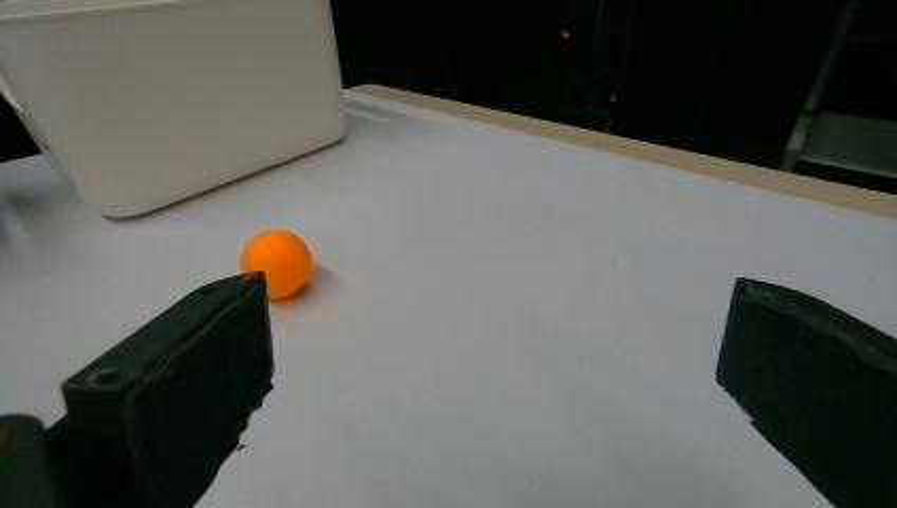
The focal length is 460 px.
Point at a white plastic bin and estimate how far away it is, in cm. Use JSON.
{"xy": [172, 94], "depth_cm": 34.7}
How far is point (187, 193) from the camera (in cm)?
38.3
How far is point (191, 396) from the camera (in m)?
0.063
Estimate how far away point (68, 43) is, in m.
0.294
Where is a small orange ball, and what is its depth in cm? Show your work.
Location: (276, 255)
Opposite edges: (253, 237), (301, 285)
Size in the image = sqrt((301 - 253)^2 + (285 - 237)^2) = 68 px
Real size ≈ 3.8 cm
Distance = focal length * real size / size in the image = 460 * 3.8 / 68 = 25.7 cm
